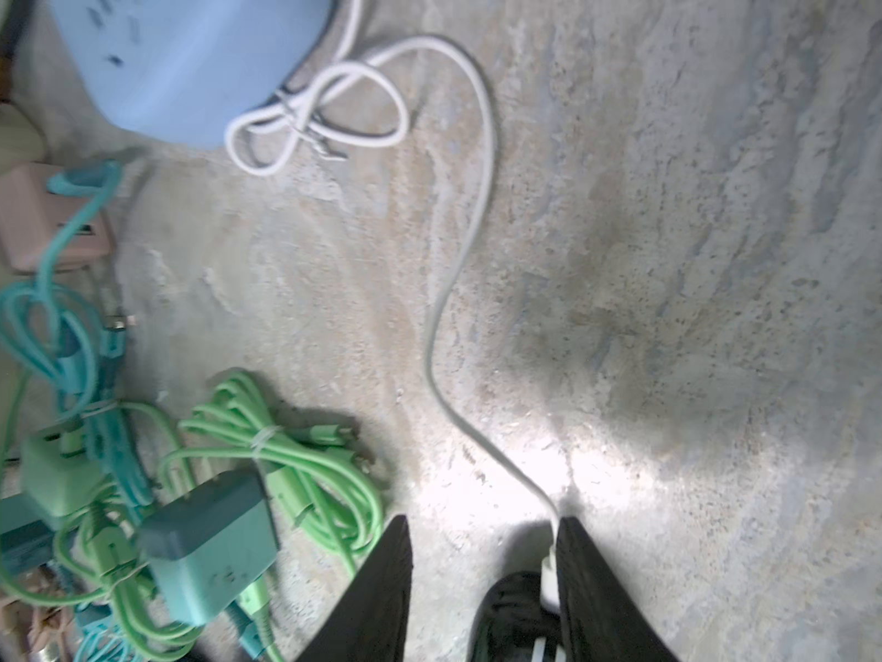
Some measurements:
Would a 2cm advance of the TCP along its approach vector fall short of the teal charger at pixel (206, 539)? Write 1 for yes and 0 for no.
1
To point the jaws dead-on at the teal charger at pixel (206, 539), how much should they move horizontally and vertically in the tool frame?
12.1cm left, 6.3cm down.
